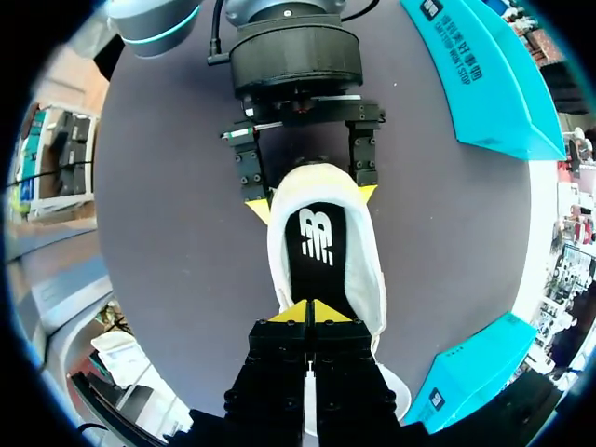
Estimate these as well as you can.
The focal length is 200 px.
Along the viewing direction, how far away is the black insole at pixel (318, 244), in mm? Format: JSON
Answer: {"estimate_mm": 186}
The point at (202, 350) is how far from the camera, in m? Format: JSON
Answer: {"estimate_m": 0.252}
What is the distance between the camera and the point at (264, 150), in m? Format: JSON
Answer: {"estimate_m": 0.208}
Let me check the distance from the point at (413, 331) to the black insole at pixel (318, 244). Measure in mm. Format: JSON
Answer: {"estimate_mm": 243}
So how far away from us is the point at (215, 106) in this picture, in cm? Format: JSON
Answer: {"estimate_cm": 19.3}
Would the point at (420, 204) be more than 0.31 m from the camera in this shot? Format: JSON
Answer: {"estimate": false}
